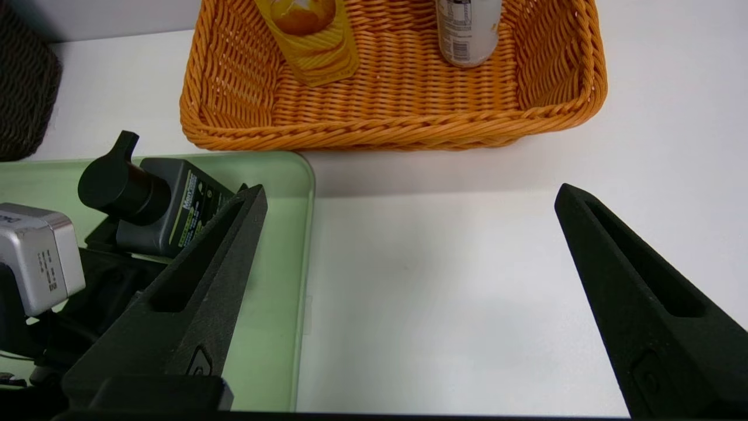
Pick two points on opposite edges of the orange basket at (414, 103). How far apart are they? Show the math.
Real size ~ 29.5 cm
Edges: (185, 75), (605, 75)
Size in pixels = 605 - 185 = 420 px
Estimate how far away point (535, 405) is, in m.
0.262
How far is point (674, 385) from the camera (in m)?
0.067
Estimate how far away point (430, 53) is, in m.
0.358
